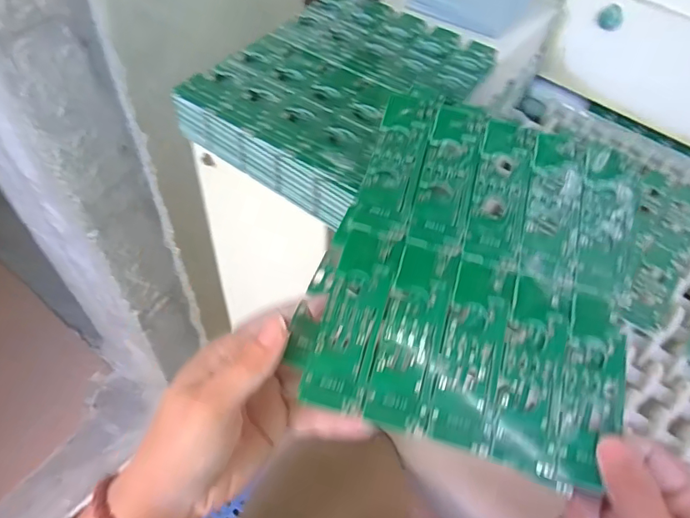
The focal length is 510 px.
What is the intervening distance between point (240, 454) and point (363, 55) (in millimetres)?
311

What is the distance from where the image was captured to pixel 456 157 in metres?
0.327

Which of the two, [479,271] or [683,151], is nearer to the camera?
[479,271]

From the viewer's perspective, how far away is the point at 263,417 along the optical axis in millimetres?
288

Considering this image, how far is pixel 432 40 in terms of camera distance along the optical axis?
0.430 metres

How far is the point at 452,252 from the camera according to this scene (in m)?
0.300

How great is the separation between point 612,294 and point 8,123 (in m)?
0.700

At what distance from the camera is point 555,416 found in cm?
26.8

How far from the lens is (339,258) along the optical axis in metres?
0.295

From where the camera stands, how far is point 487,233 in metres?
0.306

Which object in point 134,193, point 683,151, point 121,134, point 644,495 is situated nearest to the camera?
point 644,495

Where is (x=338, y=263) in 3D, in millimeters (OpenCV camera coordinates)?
(-4, 2, 294)

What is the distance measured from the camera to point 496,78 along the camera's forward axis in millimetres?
541

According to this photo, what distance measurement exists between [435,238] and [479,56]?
204 millimetres

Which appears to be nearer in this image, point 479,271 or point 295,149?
point 479,271

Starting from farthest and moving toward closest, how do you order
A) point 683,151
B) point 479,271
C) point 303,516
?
point 683,151 > point 303,516 > point 479,271

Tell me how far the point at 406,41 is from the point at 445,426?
0.316 m

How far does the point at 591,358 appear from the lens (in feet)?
0.926

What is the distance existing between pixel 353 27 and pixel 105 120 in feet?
1.251

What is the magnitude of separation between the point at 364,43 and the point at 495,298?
251mm

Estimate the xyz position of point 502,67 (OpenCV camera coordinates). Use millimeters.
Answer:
(170, -206, 543)

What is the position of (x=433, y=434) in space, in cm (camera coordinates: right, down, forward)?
(4.6, 9.0, 26.1)

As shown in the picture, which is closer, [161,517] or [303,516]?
[161,517]
